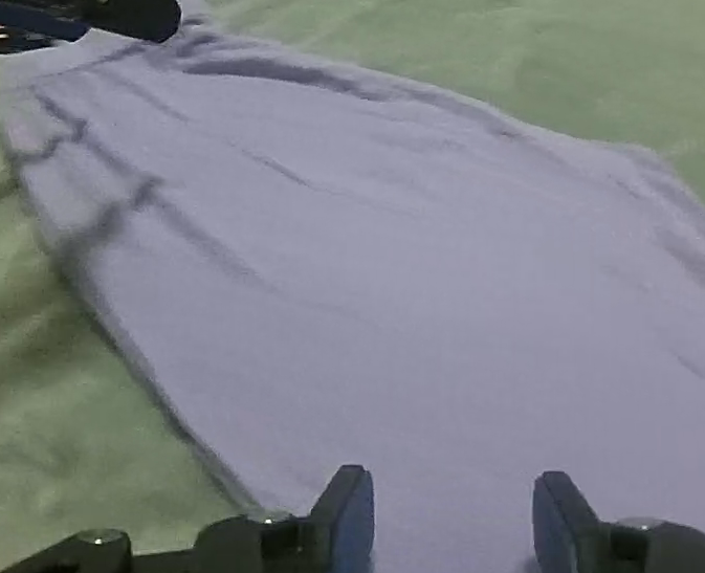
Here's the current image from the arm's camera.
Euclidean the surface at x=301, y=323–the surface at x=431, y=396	4.8 cm
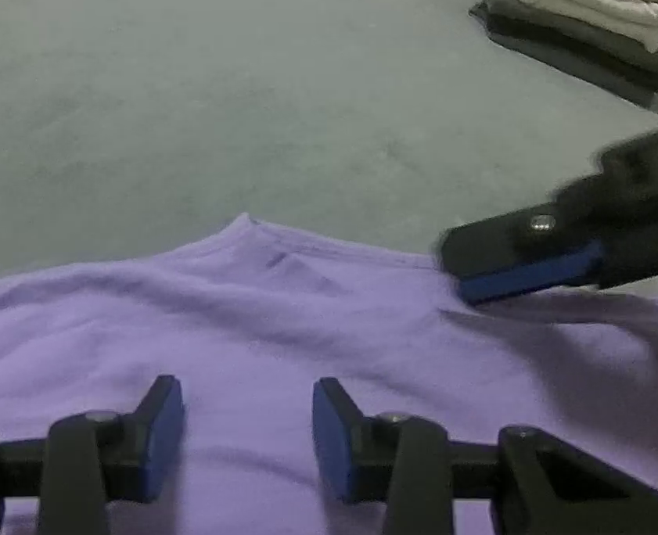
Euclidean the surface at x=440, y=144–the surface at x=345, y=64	9.8 cm
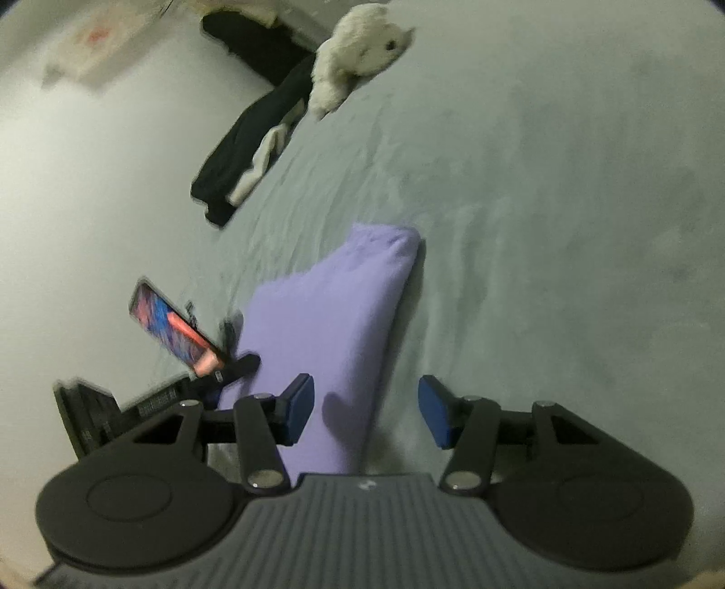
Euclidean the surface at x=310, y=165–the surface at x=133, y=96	198.4 cm
